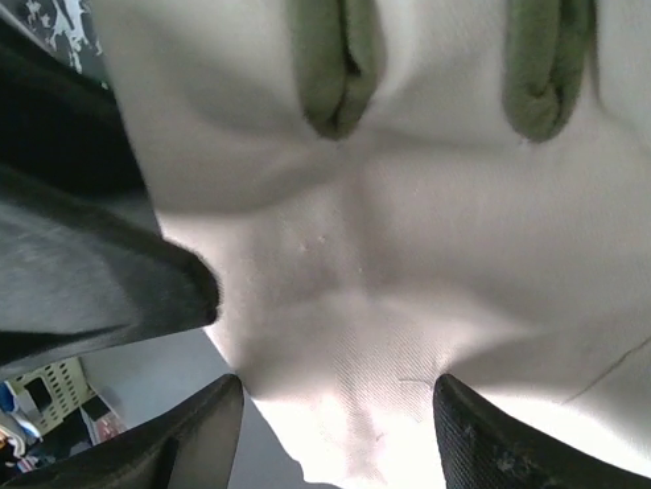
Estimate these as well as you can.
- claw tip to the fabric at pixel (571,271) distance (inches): 2.7
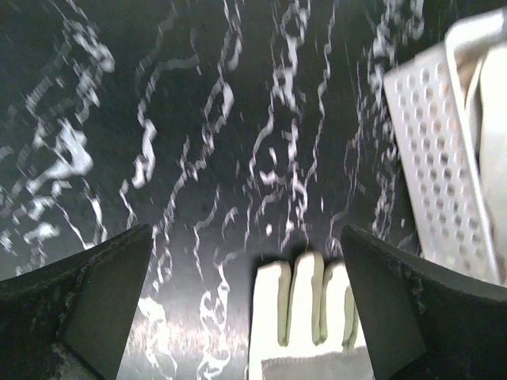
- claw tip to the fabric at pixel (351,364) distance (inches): 9.7
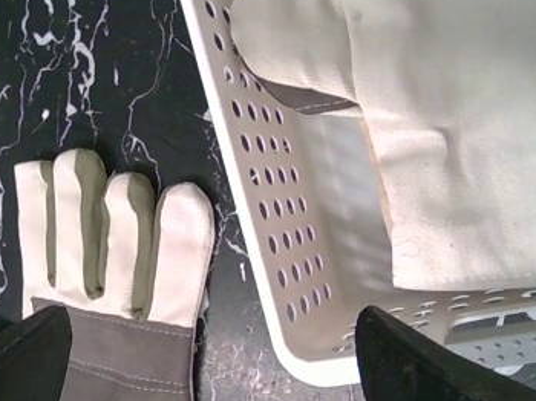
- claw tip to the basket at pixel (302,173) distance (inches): 6.5
